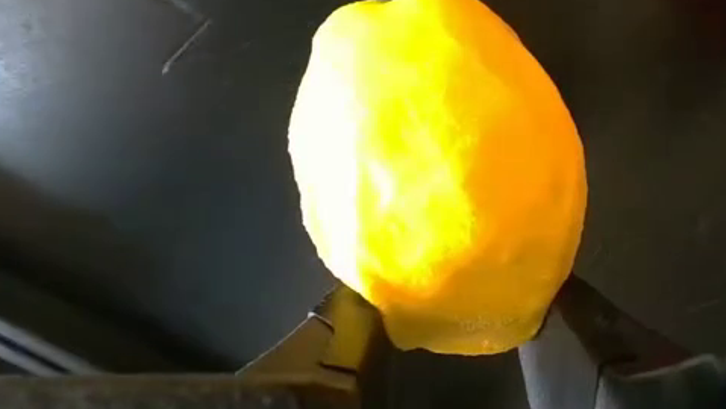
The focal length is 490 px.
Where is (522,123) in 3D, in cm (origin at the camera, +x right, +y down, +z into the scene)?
(2.4, -1.2, 7.1)

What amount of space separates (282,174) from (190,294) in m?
0.07

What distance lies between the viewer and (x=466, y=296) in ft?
0.25

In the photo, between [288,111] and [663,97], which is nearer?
[663,97]

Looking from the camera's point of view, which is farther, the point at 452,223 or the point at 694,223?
the point at 694,223

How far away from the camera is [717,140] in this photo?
11.4 cm

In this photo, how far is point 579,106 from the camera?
0.390 feet

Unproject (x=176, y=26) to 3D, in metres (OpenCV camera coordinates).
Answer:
(-0.050, -0.048, 0.137)

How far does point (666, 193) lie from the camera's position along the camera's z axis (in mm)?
123

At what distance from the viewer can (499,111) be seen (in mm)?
71

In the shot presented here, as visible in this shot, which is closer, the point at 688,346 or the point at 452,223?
the point at 452,223

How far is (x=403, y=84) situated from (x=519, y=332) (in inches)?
1.79

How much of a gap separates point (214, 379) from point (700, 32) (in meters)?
0.12

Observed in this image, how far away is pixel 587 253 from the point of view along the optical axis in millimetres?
137

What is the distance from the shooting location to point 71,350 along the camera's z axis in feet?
0.63

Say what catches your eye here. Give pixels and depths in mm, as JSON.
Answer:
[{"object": "yellow lemon", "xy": [435, 165], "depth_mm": 71}]

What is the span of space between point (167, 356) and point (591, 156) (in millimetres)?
174

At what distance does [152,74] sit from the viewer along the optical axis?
14.6 cm
